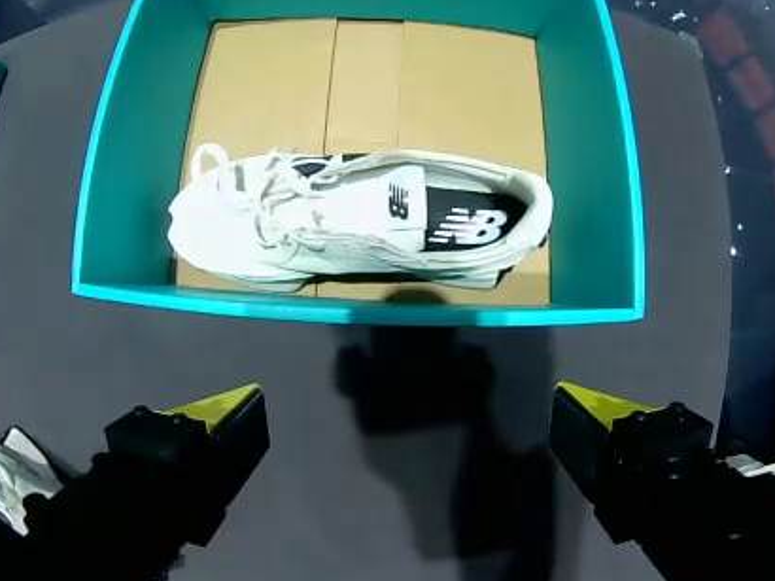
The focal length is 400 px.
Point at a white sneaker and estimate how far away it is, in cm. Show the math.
Pixel: (276, 220)
Edges: (358, 272), (362, 155)
Size in the image = √((362 − 358)² + (272 − 155)²) = 117 px
Real size ≈ 7.5 cm
Depth = focal length × real size / size in the image = 400 × 7.5 / 117 = 25.6 cm
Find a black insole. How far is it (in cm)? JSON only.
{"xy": [462, 218], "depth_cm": 30.6}
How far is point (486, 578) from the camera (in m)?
0.32
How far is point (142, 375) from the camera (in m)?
0.32
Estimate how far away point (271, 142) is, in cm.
34.8
